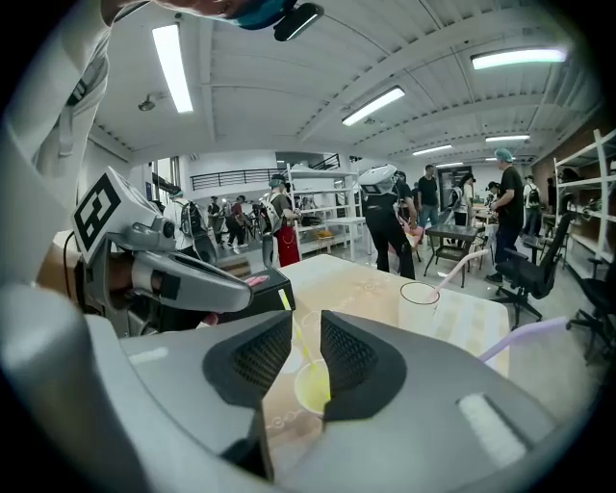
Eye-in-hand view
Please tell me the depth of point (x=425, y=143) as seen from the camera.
about 346cm
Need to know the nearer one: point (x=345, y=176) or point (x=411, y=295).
point (x=411, y=295)
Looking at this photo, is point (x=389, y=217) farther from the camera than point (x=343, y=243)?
no
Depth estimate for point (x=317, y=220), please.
about 330cm
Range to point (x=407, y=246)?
about 135cm
